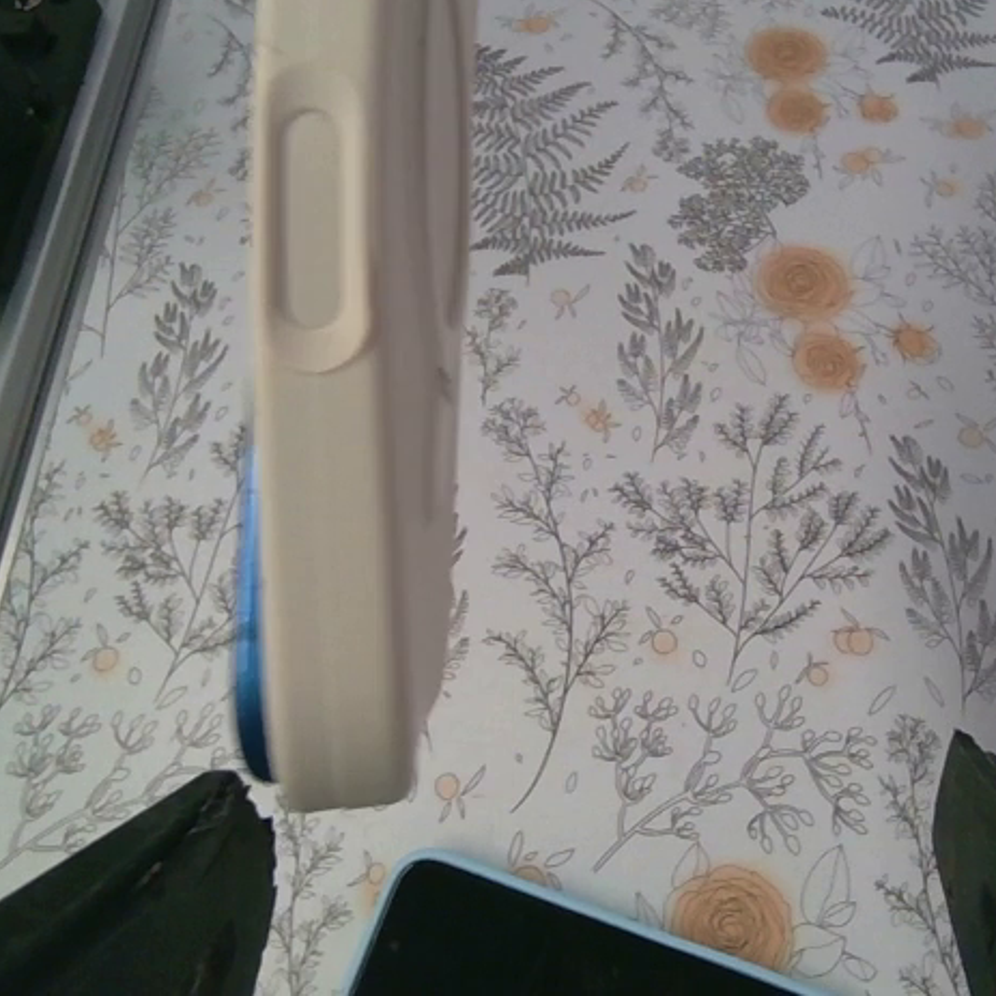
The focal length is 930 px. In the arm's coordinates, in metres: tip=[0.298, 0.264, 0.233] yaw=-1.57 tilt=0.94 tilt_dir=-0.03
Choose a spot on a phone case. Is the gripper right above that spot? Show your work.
Phone case: pixel (366, 26)
Going straight down, the gripper lands at: (602, 927)
Gap right in the image ≈ -0.023 m
Gap up in the image ≈ 0.058 m
Image right, in the arm's axes = (cos(yaw), sin(yaw)) = (cos(-1.57), sin(-1.57)) = (0.001, -1.000)
Image up, in the arm's axes = (-sin(yaw), cos(yaw)) = (1.000, 0.001)
Move = gap right * image right + gap up * image up = -0.023 * (0.001, -1.000) + 0.058 * (1.000, 0.001) = (0.058, 0.023) m
New position = tip + move = (0.298, 0.264) + (0.058, 0.023) = (0.356, 0.287) m
Length of the move = sqrt(0.058^2 + 0.023^2) = 0.062 m
Lined up (within 0.02 m)? 0.062 >= 0.02, so no
